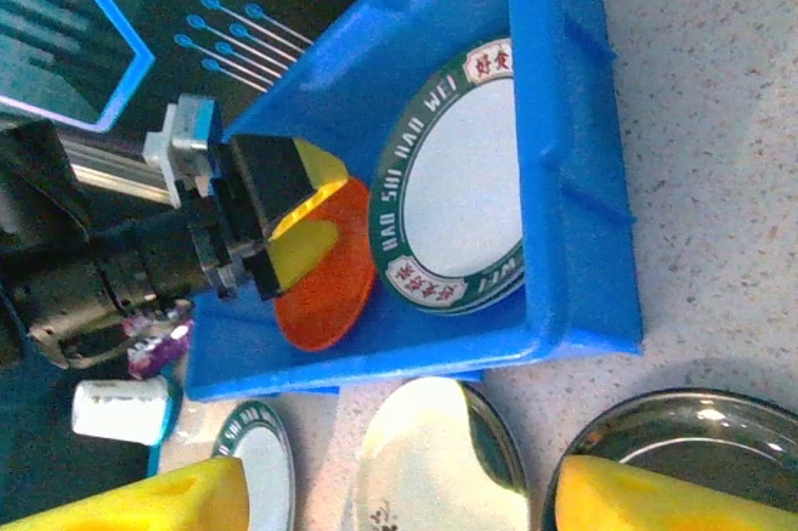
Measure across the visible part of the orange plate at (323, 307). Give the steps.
Real span ~ 14.4 cm
Edge pixels: (301, 349), (365, 186)
Span in the image = sqrt((365 - 301)**2 + (349 - 186)**2) = 175 px
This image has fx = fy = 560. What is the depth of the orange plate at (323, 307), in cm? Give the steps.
Depth = focal length * real span / span in the image = 560 * 14.4 / 175 = 46.1 cm
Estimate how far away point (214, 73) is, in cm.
65.6
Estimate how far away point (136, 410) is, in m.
0.697
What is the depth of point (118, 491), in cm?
7.8
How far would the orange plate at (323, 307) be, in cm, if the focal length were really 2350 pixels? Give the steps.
Depth = focal length * real span / span in the image = 2350 * 14.4 / 175 = 193.4 cm
